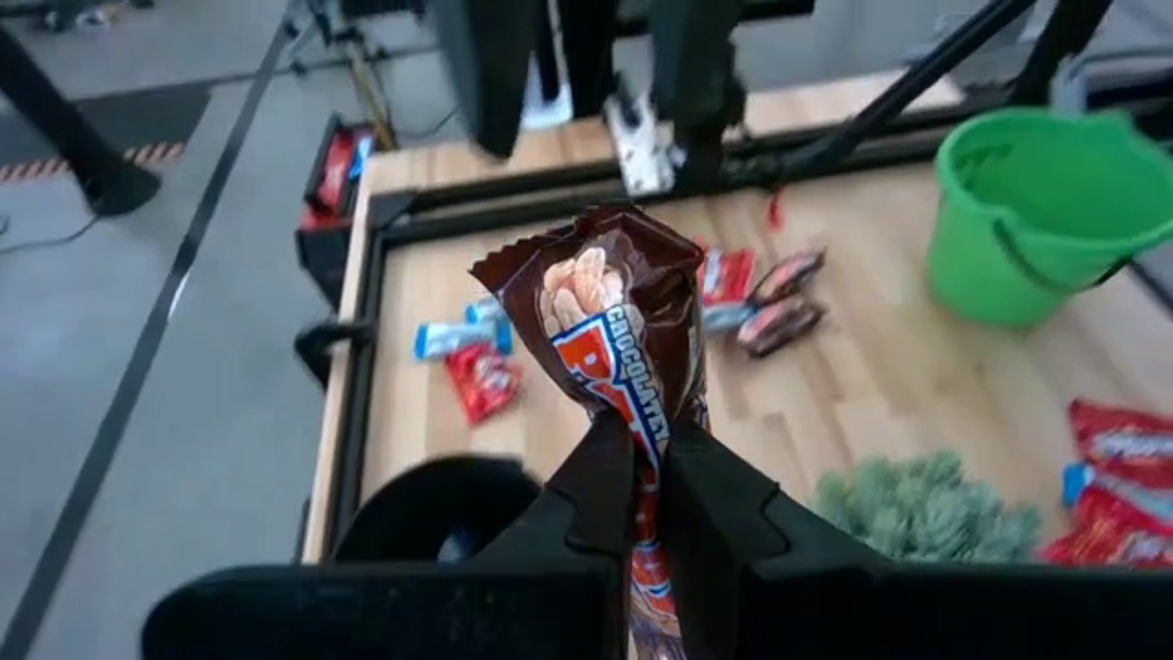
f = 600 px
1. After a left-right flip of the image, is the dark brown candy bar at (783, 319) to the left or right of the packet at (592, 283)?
left
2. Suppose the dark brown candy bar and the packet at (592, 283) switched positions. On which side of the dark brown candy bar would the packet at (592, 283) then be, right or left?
right
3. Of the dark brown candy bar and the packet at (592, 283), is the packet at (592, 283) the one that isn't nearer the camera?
no
